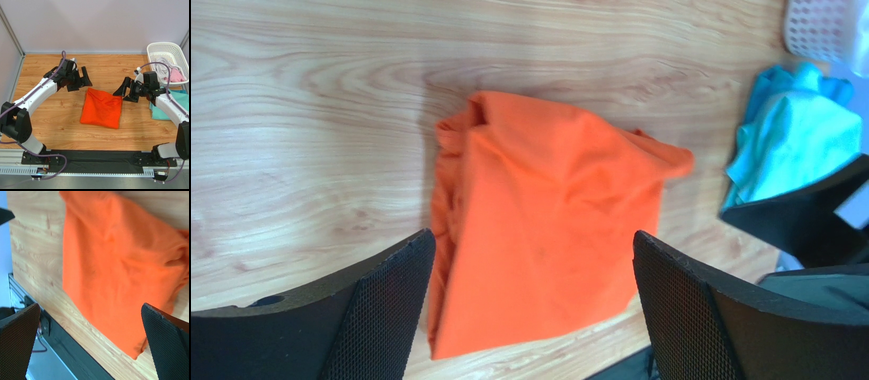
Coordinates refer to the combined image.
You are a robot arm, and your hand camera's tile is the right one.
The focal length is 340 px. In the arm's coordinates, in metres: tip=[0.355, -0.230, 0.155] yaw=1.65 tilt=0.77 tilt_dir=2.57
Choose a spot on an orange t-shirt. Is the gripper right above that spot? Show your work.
Orange t-shirt: at (549, 230)
Spot straight below the gripper: (444, 174)
Offset right in the picture ≈ 0.082 m
Offset up in the picture ≈ -0.056 m
Picture right, in the arm's axes = (cos(yaw), sin(yaw)) = (cos(1.65), sin(1.65)) = (-0.079, 0.997)
Picture up, in the arm's axes = (-sin(yaw), cos(yaw)) = (-0.997, -0.079)
Move = offset right * picture right + offset up * picture up = 0.082 * (-0.079, 0.997) + (-0.056) * (-0.997, -0.079) = (0.049, 0.086) m
New position = tip + move = (0.355, -0.230) + (0.049, 0.086) = (0.404, -0.144) m
Distance to move = sqrt(0.049^2 + 0.086^2) = 0.099 m
Lined up (within 0.02 m)? 0.099 >= 0.02, so no
